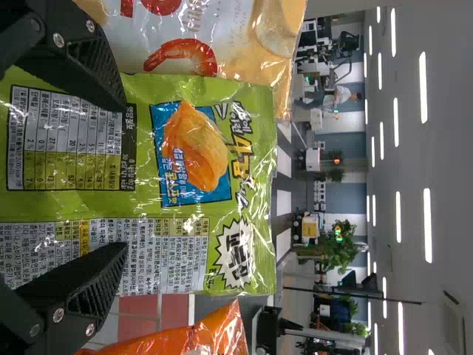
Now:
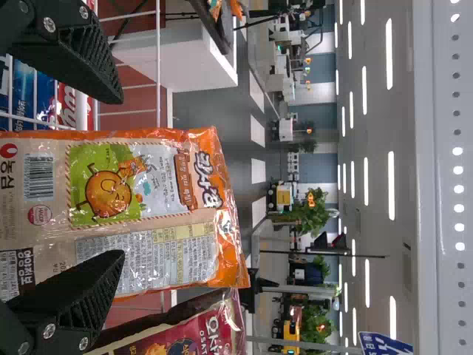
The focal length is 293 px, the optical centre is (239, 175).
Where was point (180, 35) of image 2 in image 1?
hidden
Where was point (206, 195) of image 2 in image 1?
out of view
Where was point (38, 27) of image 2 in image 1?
on the gripper
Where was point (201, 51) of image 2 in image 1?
hidden
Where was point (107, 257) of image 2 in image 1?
on the gripper
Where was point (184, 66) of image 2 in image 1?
hidden
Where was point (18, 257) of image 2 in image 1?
out of view
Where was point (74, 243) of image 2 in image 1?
out of view
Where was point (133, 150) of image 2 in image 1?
out of view
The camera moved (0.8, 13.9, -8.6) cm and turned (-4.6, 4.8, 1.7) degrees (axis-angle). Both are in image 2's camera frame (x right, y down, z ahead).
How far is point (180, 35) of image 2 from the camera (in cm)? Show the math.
Match in image 1: hidden, so can't triangulate
Estimated depth ≈ 173.2 cm
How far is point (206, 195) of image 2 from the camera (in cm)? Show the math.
Match in image 1: out of view, so can't triangulate
Estimated depth ≈ 27.3 cm
